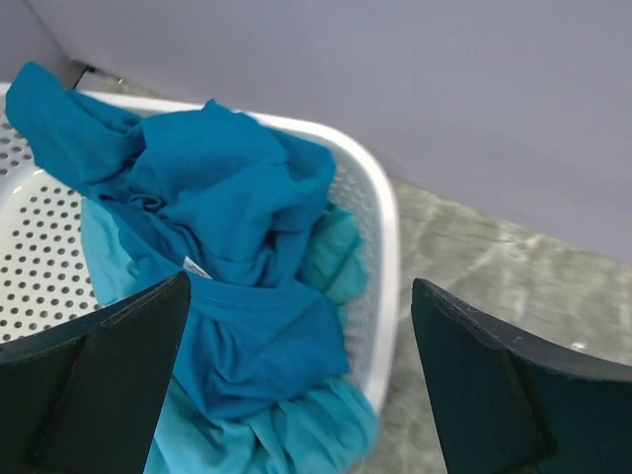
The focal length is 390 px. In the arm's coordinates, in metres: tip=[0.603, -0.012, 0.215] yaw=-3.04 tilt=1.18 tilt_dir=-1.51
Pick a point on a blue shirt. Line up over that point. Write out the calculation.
Blue shirt: pixel (232, 197)
Spot straight below the gripper: (290, 314)
Gap right in the picture ≈ -0.035 m
Gap up in the picture ≈ 0.058 m
Picture right, in the arm's axes = (cos(yaw), sin(yaw)) = (cos(-3.04), sin(-3.04)) = (-0.995, -0.101)
Picture up, in the arm's axes = (-sin(yaw), cos(yaw)) = (0.101, -0.995)
Move = gap right * picture right + gap up * picture up = -0.035 * (-0.995, -0.101) + 0.058 * (0.101, -0.995) = (0.041, -0.054) m
New position = tip + move = (0.603, -0.012) + (0.041, -0.054) = (0.644, -0.066) m
Length of the move = sqrt(0.041^2 + (-0.054)^2) = 0.068 m
Lined up before moving (within 0.02 m)? 0.068 >= 0.02, so no
